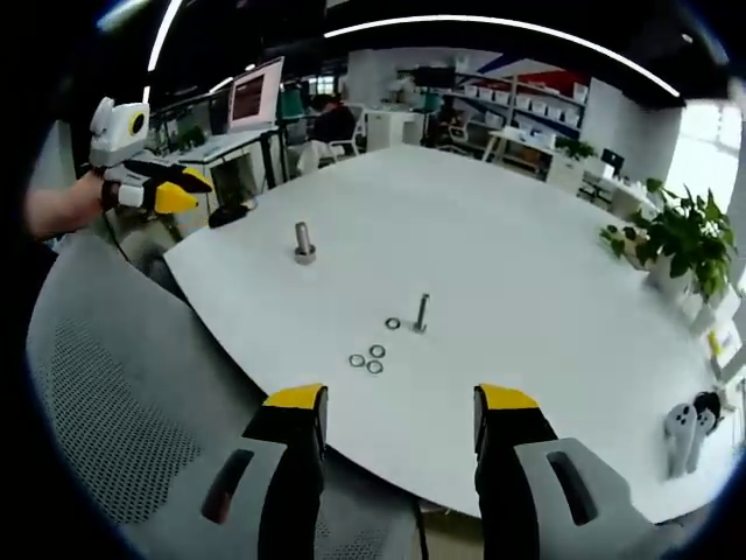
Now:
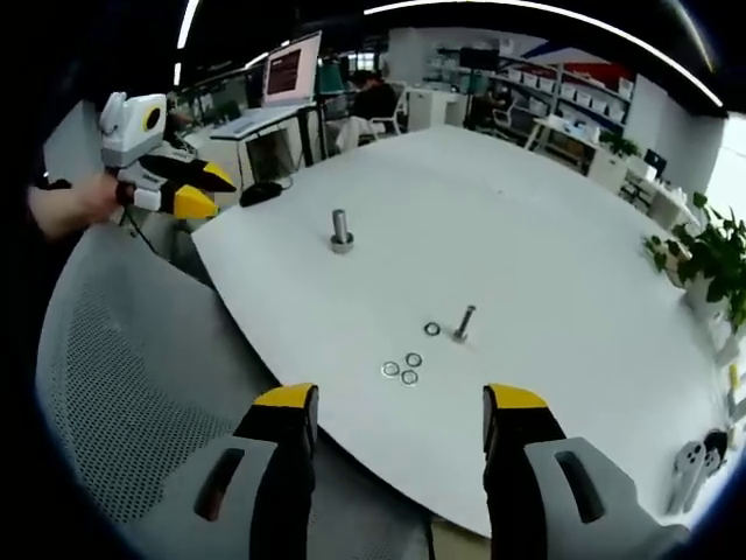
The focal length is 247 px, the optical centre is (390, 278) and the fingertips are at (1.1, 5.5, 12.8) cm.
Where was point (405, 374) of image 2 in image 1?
[370, 364]
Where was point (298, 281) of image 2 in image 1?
[266, 290]
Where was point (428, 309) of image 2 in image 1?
[388, 306]
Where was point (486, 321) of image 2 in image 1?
[444, 313]
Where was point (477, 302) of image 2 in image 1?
[431, 291]
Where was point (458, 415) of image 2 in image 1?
[426, 399]
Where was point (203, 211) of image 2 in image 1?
[184, 204]
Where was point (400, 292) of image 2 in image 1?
[361, 293]
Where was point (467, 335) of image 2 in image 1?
[426, 325]
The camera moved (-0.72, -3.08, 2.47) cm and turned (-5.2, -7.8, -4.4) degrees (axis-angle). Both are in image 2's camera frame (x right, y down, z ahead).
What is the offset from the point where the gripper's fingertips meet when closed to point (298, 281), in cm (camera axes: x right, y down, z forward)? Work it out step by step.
Same point in image 1: (266, 290)
Lens distortion: small
Without the rotation = (266, 290) rotated by (5.2, 7.8, 4.4) degrees = (306, 260)
Shift in y = 260 − 281 = -21 px
Pixels from centre = 260 − 278 = -18 px
Depth = (focal length × move down − pixels from centre × move ahead) / shift = (247 × (-3.08) − (-18) × 2.47) / (-21) = (-760.76 − (-44.46)) / (-21) = -716.3 / (-21) = 34.1 cm
Right of the camera ≈ -13.3 cm
Down from the camera ≈ 0.5 cm
From the fingertips = (right, down, depth) − fingertips = (-13.3, 0.5, 34.1) − (1.1, 5.5, 12.8) = (-14.4, -5.0, 21.3) cm
Is that point where the fingertips would close? no
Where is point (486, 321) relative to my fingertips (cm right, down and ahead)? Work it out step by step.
Same point in image 1: (444, 313)
Lens distortion: too large to triangulate
Depth by eye ≈ 29.6 cm
Right of the camera ≈ 12.3 cm
Down from the camera ≈ 5.5 cm
From the fingertips = (right, down, depth) − fingertips = (12.3, 5.5, 29.6) − (1.1, 5.5, 12.8) = (11.2, 0.0, 16.8) cm
Is that point where the fingertips would close? no
